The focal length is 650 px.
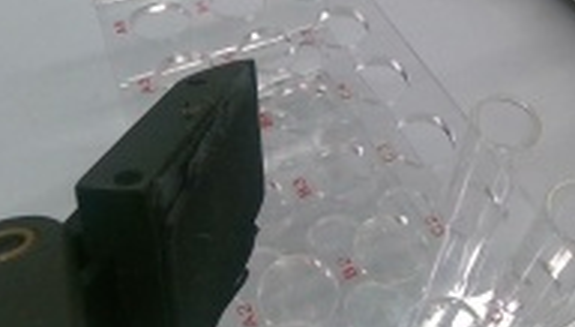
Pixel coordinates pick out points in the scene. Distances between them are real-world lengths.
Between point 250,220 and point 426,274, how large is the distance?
2.68 inches

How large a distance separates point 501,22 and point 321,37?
14.3 centimetres

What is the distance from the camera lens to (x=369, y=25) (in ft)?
0.653

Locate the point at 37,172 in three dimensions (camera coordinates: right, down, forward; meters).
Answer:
(-0.088, 0.002, 0.256)

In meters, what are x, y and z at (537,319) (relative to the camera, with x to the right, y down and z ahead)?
(0.056, 0.035, 0.143)

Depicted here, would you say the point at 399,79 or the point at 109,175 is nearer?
the point at 109,175

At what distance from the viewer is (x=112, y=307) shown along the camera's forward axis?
0.248ft

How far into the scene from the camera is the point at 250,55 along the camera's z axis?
0.192 meters

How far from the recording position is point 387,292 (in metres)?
0.150

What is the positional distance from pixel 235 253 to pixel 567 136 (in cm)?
20.9

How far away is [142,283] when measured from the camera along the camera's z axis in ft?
0.243

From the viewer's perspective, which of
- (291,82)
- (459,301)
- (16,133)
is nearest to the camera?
(459,301)

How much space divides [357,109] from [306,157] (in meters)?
0.021

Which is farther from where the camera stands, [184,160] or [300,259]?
[300,259]

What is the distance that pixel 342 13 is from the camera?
20.2 centimetres

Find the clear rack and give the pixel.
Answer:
(274, 124)

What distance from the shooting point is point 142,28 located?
0.652 ft

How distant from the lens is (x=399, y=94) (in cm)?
18.4
